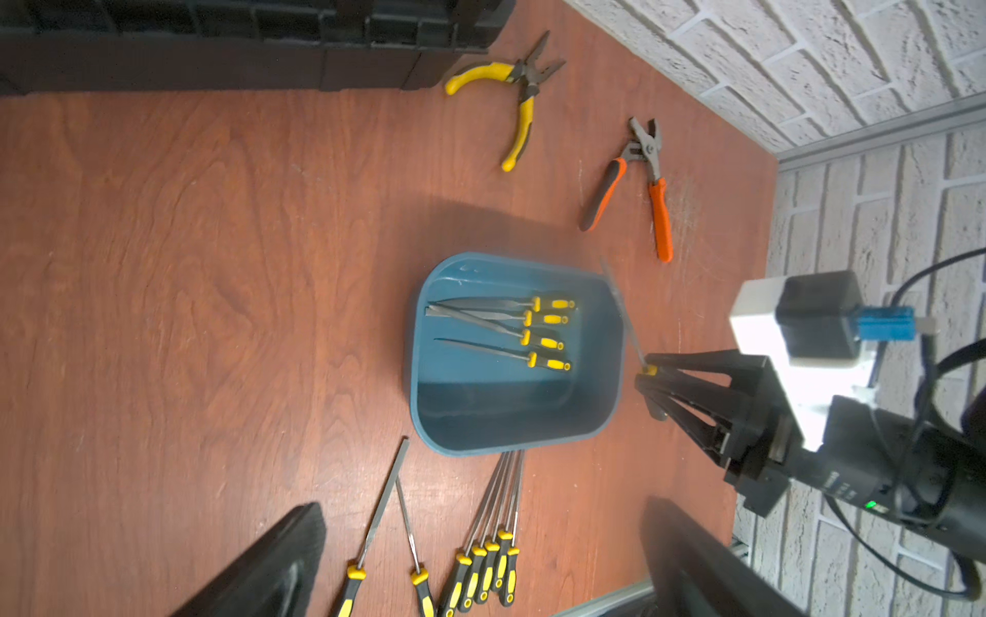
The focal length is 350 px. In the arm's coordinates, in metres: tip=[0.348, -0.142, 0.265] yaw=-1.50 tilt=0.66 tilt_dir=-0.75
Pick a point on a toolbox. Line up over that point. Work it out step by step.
Toolbox: pixel (488, 405)
Going straight down, the gripper lands at: (348, 368)
Error right in the picture ≈ 0.143 m
Error up in the picture ≈ -0.051 m
Picture right, in the arm's axes = (cos(yaw), sin(yaw)) = (cos(-1.50), sin(-1.50)) = (0.071, -0.997)
Picture up, in the arm's axes = (-sin(yaw), cos(yaw)) = (0.997, 0.071)
Move = error right × picture right + error up × picture up = 0.143 × (0.071, -0.997) + (-0.051) × (0.997, 0.071) = (-0.041, -0.146) m
Target = tip + move = (0.348, -0.142) + (-0.041, -0.146) = (0.307, -0.288) m
Distance to move = √((-0.041)² + (-0.146)²) = 0.152 m
Lined up to begin with (within 0.02 m)? 0.152 ≥ 0.02, so no
